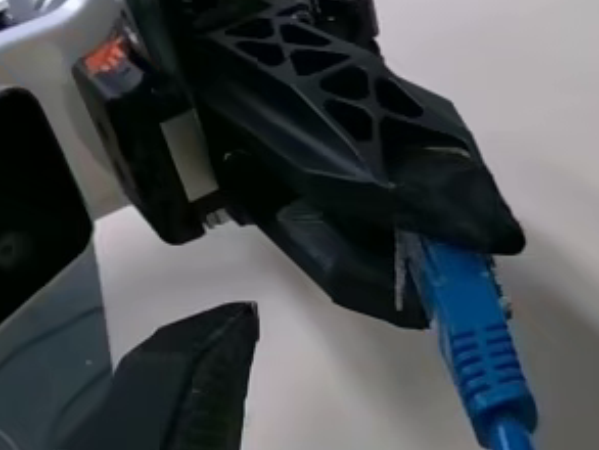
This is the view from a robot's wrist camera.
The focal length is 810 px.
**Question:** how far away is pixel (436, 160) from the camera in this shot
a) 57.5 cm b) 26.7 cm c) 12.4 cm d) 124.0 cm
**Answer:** c

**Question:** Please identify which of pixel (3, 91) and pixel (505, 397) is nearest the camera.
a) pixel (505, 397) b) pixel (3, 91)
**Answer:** a

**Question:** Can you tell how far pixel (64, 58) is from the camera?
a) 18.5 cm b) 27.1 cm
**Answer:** a

